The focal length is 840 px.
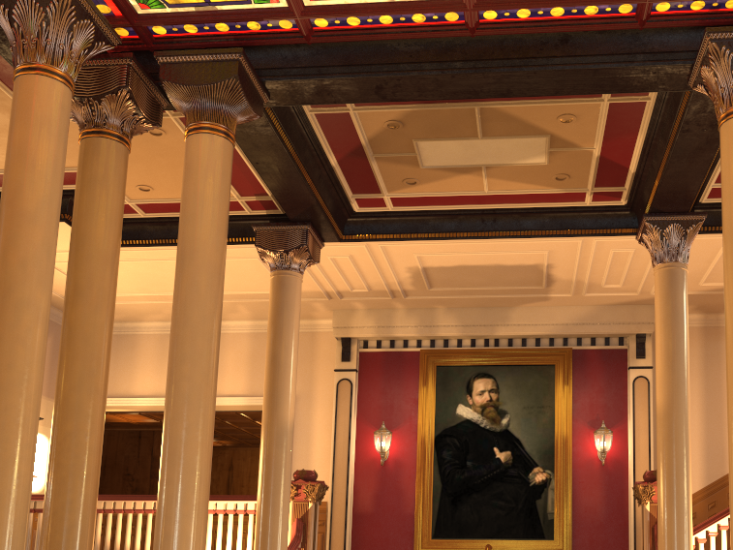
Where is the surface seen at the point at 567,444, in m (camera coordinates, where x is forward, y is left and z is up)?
(13.14, -3.27, -2.70)

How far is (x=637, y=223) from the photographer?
31.3 ft

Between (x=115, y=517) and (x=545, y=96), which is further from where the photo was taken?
(x=115, y=517)

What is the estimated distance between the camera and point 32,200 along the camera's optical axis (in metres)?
5.78

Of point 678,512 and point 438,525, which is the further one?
point 438,525

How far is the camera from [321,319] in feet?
48.7

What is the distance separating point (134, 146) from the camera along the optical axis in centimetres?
890

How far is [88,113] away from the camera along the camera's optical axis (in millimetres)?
6860

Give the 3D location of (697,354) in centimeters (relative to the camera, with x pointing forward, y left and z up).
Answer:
(1351, -550, -128)

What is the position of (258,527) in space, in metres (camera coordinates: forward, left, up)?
(8.83, 1.14, -2.67)

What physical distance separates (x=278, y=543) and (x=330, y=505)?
4867 mm

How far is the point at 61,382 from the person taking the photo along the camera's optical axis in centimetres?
623

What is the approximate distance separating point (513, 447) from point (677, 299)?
17.4 feet

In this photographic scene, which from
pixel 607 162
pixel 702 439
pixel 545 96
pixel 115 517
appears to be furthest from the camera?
pixel 115 517

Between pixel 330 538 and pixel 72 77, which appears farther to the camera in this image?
pixel 330 538

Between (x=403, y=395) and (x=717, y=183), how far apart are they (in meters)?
6.64

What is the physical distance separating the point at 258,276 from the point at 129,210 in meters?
2.77

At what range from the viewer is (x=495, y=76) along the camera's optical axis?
676 centimetres

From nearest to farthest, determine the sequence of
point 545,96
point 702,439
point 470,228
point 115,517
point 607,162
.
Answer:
point 545,96 < point 607,162 < point 470,228 < point 702,439 < point 115,517

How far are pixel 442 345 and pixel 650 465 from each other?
13.1 feet

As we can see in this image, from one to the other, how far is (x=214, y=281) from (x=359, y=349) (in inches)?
321

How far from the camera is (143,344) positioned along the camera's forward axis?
15.4 meters

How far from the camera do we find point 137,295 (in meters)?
14.0
